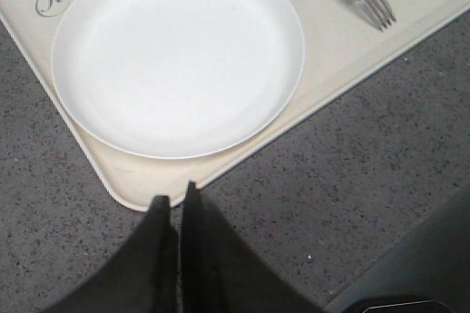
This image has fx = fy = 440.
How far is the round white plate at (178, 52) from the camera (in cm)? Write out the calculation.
True span ≈ 18.0 cm
Opposite edges: (52, 56), (303, 56)
Span in the image = 303 - 52 = 251 px
Depth = focal length * true span / span in the image = 440 * 18.0 / 251 = 31.6 cm
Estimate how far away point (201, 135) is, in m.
0.304
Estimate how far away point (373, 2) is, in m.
0.343
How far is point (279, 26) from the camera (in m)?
0.336
